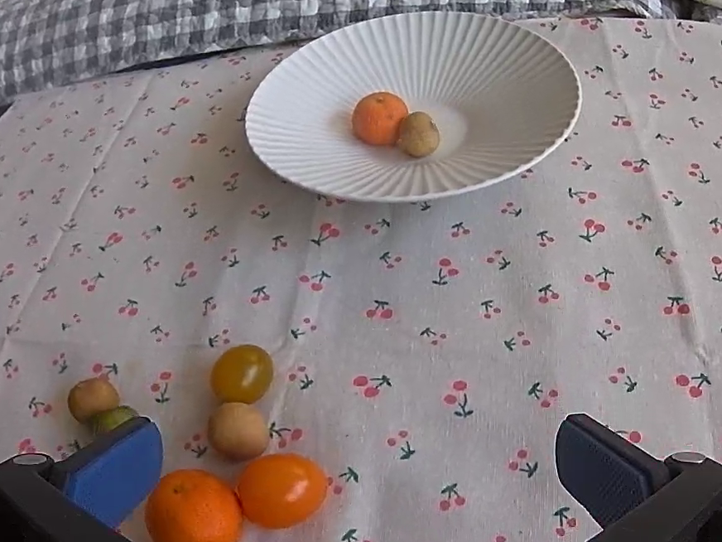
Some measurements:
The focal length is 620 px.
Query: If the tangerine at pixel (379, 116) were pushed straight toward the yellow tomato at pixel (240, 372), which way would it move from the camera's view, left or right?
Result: left
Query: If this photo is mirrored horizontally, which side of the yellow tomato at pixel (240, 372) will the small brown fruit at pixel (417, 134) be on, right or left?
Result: left
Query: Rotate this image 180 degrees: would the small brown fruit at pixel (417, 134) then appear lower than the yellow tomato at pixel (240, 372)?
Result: yes
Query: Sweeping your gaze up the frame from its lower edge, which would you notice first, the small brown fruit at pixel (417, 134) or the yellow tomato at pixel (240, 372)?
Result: the yellow tomato
